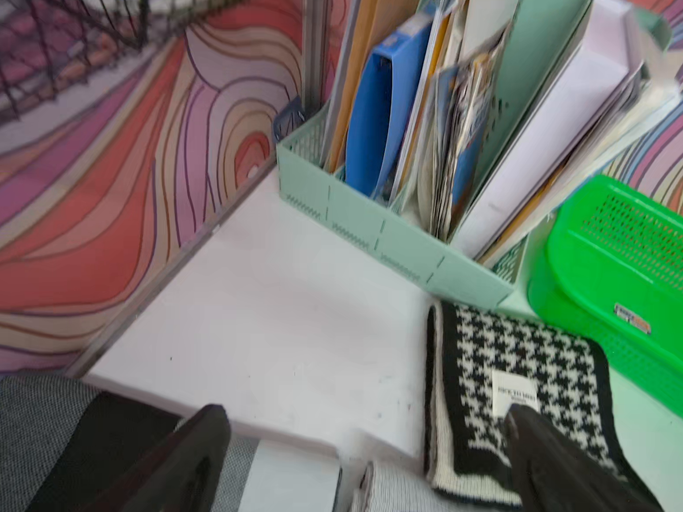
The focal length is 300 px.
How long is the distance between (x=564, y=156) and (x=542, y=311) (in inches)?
8.16

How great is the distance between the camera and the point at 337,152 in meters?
0.353

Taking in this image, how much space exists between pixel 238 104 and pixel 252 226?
16.2cm

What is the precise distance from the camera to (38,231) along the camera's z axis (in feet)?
0.883

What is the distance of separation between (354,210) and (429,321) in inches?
6.30

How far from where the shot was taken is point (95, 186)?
29.6cm

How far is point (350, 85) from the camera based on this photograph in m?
0.285

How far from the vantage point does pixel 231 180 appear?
1.548ft

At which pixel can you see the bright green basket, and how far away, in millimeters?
(628, 361), 332 millimeters

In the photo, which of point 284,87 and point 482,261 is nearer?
point 482,261

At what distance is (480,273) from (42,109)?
40.4 cm

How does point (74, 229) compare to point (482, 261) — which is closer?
point (74, 229)

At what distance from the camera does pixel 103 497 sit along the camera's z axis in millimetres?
65

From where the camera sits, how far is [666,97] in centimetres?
20.1

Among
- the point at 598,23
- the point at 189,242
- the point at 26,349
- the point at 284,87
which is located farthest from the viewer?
the point at 284,87

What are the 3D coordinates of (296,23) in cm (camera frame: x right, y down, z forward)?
(-6.9, -33.9, 46.7)

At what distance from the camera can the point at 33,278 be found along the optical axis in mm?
278

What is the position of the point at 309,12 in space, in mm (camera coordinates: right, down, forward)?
(-48, -362, 473)
